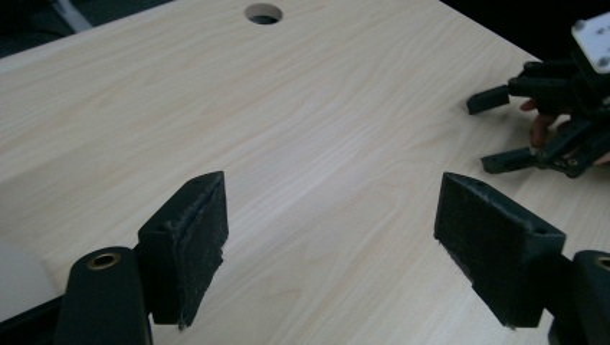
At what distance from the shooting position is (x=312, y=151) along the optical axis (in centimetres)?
30.0

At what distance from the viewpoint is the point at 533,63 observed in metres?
0.318

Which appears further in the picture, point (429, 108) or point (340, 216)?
point (429, 108)

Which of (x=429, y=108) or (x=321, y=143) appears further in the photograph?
(x=429, y=108)

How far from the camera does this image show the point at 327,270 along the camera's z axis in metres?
0.242

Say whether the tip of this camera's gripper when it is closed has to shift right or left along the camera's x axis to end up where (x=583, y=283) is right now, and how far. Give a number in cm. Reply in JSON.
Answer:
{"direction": "right", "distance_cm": 4.4}

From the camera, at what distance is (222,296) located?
0.223 meters

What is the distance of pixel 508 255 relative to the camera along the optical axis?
0.073 m

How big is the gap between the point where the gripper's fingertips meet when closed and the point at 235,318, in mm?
151

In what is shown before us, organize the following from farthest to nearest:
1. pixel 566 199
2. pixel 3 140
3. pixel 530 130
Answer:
pixel 530 130, pixel 566 199, pixel 3 140

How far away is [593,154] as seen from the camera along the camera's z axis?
0.260 m

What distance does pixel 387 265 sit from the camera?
250mm

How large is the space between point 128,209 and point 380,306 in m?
0.210

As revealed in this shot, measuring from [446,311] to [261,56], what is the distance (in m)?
0.314

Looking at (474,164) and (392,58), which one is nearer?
(474,164)

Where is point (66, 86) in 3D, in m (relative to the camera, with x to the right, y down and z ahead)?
(-0.232, -0.084, 0.302)

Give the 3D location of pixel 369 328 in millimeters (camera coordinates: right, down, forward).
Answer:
(46, 112, 224)

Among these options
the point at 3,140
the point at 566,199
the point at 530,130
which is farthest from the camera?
the point at 530,130

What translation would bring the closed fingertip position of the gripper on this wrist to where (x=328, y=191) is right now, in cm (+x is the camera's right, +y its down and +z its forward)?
(1.1, 1.0, 16.5)

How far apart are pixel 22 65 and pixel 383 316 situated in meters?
0.408

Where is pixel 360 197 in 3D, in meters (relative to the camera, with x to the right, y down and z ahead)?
(0.049, 0.022, 0.280)

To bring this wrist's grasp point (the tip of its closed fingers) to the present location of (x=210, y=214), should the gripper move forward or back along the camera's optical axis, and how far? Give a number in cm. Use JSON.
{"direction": "back", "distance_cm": 2.9}

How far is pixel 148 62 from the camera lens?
33.3 centimetres

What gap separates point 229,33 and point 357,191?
248 millimetres

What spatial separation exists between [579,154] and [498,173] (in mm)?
62

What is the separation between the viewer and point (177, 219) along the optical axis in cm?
7.1

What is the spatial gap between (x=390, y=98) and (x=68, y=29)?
1.465 m
